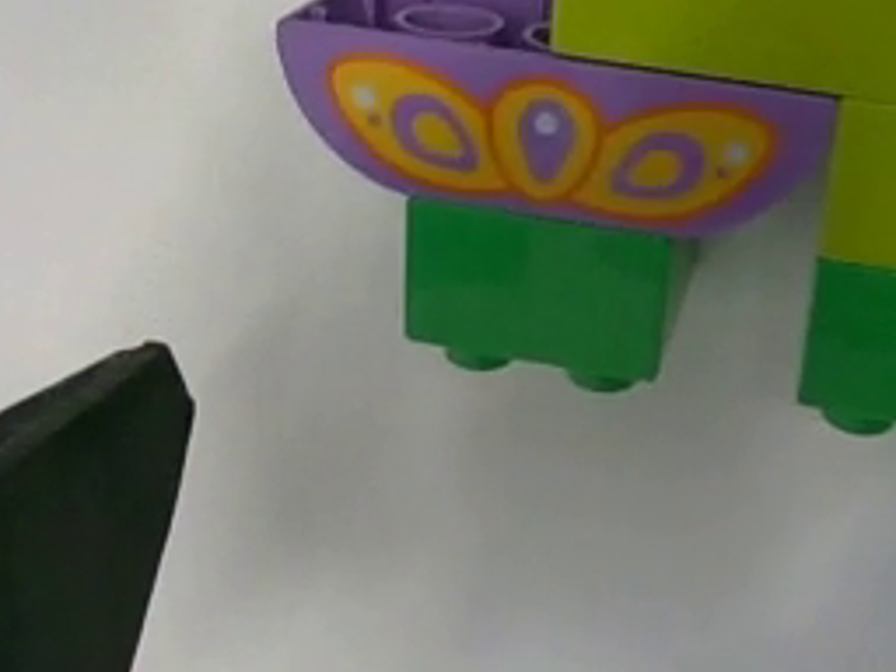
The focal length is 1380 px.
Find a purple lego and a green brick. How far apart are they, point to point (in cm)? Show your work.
Purple lego: pixel (428, 82), depth ≈ 15.2 cm
Green brick: pixel (894, 337), depth ≈ 15.6 cm
Offset across the image ≈ 6.0 cm
Depth offset = 15.6 - 15.2 = 0.4 cm
Total distance = sqrt(offset across the image^2 + depth offset^2) = sqrt(6.0^2 + 0.4^2) = 6.0 cm
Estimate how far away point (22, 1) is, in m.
0.19
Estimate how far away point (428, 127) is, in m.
0.15
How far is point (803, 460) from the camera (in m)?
0.20
